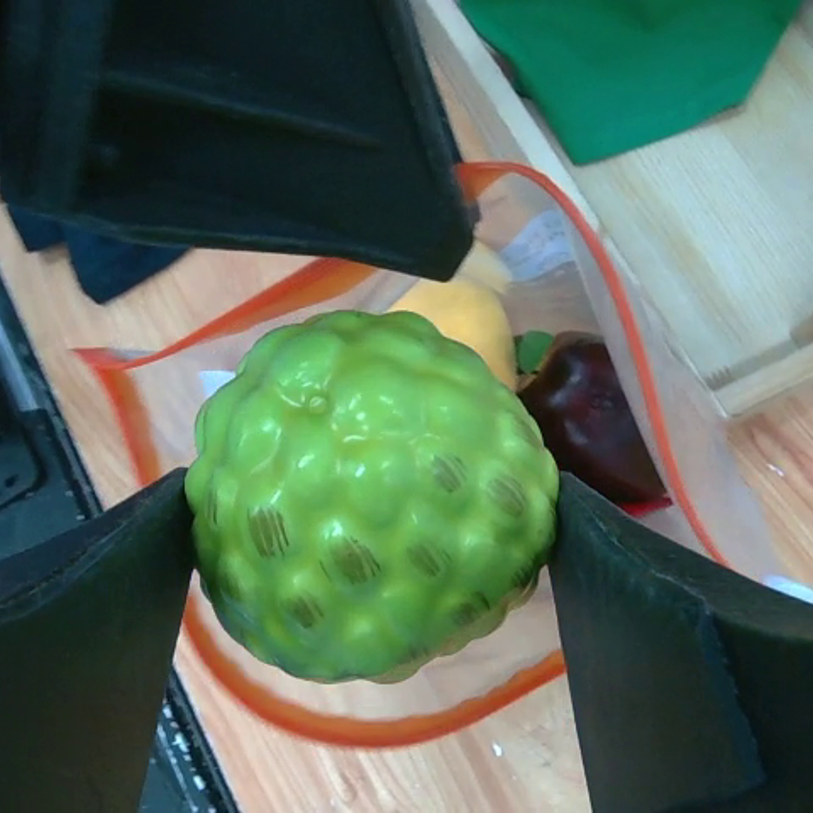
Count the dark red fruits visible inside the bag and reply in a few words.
One dark red fruit
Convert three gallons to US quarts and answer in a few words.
12 quarts
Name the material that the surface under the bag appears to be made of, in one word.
Wood
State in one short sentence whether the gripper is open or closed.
The gripper is closed around a bumpy green fruit.
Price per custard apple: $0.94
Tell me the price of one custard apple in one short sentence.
One custard apple costs $0.94.
